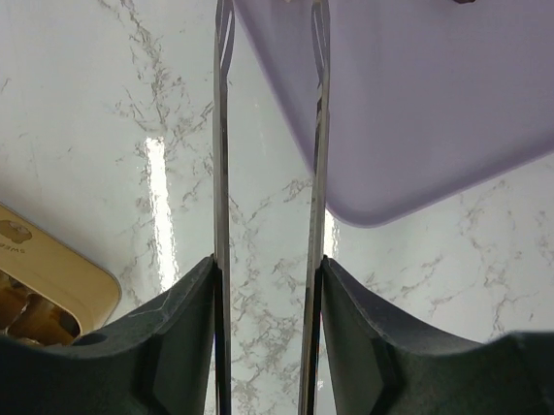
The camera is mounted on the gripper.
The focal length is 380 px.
Please report the distance between the lens and the spot at pixel [516, 76].
A: 9.9 inches
B: 18.1 inches
C: 33.2 inches
D: 60.9 inches
-> A: 9.9 inches
What's the camera depth reading for the spot at pixel [72, 191]?
A: 5.3 inches
B: 2.5 inches
C: 11.2 inches
-> C: 11.2 inches
what depth is the spot at pixel [532, 370] at
A: 2.8 inches
B: 4.1 inches
C: 1.9 inches
D: 1.3 inches
-> D: 1.3 inches
The spot at pixel [255, 297] — depth?
A: 18.7 inches
B: 11.8 inches
-> B: 11.8 inches
Which is closer to where the photo was taken from, the spot at pixel [194, 207] or the spot at pixel [114, 374]?
A: the spot at pixel [114, 374]
B: the spot at pixel [194, 207]
-> A: the spot at pixel [114, 374]
